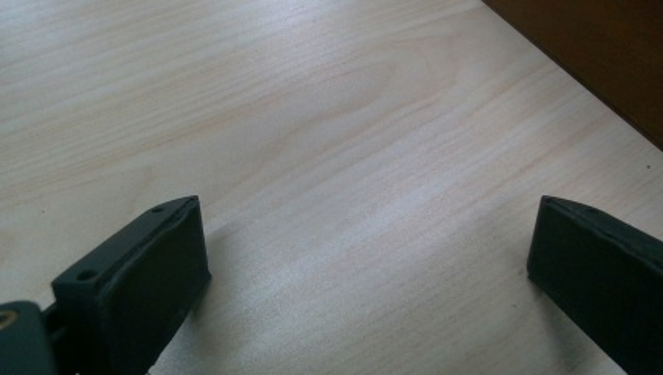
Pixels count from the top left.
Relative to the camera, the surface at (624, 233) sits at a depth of 6.8 centimetres.
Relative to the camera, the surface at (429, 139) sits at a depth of 12.2 centimetres.
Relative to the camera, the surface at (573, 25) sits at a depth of 12.9 centimetres.
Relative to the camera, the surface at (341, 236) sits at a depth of 10.5 centimetres.
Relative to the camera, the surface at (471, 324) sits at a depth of 9.4 centimetres.
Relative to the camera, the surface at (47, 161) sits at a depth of 11.7 centimetres.
